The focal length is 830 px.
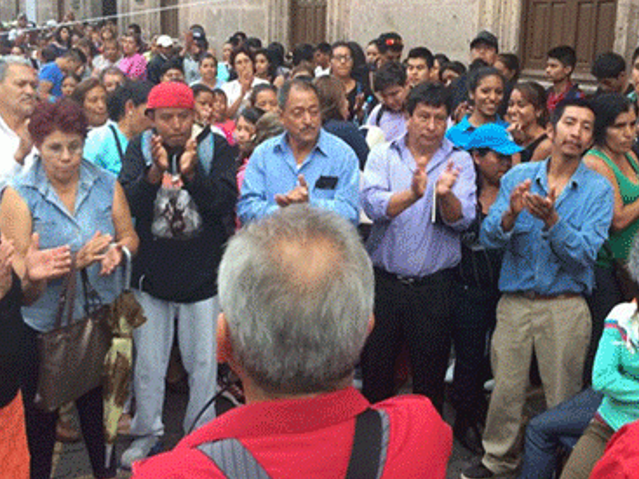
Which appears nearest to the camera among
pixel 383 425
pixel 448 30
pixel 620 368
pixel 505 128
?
pixel 383 425

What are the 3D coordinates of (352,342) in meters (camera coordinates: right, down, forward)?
(0.06, 0.19, 1.50)

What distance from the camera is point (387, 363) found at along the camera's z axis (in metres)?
4.36

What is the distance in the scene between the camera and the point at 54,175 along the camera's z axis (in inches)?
146

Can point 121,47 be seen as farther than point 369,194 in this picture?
Yes

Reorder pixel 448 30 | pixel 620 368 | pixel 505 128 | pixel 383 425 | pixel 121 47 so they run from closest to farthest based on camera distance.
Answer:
pixel 383 425
pixel 620 368
pixel 505 128
pixel 448 30
pixel 121 47

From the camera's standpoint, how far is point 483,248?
170 inches

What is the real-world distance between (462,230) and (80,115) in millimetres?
1929

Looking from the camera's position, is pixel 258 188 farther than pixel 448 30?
No

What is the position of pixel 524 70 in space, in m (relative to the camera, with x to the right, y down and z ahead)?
(2.18, -1.79, 8.73)

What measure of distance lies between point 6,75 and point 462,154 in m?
2.70

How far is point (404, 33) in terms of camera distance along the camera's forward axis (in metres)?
10.5

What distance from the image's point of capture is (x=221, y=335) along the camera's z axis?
158cm

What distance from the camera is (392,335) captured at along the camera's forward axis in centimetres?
429

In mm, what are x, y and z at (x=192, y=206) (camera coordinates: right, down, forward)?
(-619, -161, 4065)

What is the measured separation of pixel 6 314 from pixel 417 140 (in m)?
2.20

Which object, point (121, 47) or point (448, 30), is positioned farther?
point (121, 47)

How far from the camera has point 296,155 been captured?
14.0 feet

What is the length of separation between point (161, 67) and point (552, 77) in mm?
4907

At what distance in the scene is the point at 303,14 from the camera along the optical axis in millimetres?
13426

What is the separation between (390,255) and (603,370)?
1418 mm

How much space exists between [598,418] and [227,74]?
8.85m

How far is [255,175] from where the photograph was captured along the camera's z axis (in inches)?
166
